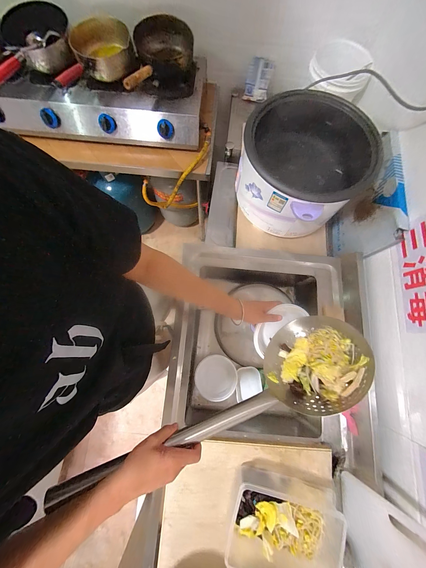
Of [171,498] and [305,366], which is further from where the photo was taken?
[171,498]

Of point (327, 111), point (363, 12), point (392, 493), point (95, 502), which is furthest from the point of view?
point (363, 12)

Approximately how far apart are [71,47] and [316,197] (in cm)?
92.8

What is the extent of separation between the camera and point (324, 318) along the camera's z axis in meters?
0.474

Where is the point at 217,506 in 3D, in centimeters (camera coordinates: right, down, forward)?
(1.2, 59.9, 53.9)

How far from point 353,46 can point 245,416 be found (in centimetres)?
129.1

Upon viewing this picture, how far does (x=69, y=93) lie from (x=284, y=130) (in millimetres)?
813

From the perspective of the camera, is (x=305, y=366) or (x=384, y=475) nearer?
(x=305, y=366)

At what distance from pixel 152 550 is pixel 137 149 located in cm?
161.0

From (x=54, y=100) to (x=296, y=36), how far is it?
947 mm

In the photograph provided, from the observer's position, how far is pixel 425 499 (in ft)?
1.448

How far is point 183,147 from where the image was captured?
81.9cm

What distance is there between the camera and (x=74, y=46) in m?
0.656

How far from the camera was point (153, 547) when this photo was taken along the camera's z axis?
0.789 meters

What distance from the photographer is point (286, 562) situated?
1.585 ft

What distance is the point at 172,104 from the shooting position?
760 mm

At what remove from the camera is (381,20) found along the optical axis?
0.699 metres

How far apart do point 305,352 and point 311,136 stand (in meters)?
0.660

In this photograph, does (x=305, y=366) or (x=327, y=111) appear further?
(x=327, y=111)

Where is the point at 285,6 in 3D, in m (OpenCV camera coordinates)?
(0.254, -0.981, 0.706)

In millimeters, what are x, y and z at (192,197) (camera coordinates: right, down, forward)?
(-123, -516, 1195)

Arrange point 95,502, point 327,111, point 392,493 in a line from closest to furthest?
point 95,502, point 392,493, point 327,111

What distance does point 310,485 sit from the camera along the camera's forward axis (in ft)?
1.759
